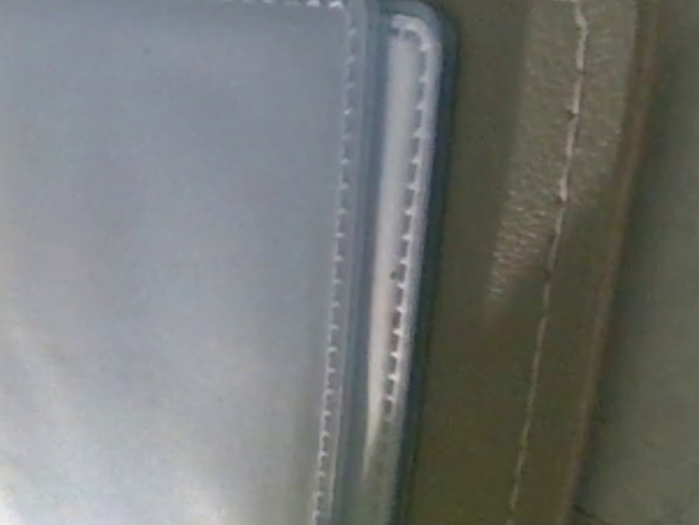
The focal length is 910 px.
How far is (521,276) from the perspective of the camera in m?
0.08

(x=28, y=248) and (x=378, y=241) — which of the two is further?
(x=28, y=248)

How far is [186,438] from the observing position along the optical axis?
0.309 ft

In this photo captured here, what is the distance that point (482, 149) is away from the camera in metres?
0.08

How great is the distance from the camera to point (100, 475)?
0.10 meters

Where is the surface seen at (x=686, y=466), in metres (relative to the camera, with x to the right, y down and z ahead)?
(0.026, 0.016, 0.077)

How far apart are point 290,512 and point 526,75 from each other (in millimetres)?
46

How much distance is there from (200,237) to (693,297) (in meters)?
0.04

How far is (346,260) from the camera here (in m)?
0.08

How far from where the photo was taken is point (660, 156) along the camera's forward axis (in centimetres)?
7.3

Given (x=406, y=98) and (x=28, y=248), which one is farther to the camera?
(x=28, y=248)

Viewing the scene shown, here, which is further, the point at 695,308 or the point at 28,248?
the point at 28,248

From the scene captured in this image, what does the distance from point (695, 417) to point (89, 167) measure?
62 millimetres

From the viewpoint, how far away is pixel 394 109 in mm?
77

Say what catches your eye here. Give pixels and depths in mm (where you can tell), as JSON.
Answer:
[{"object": "cover", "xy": [531, 257], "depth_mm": 79}, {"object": "clear sleeves", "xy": [149, 306]}]

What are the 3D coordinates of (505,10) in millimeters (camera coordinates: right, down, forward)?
(12, -20, 77)

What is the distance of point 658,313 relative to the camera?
0.08 meters

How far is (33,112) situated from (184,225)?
0.081 feet
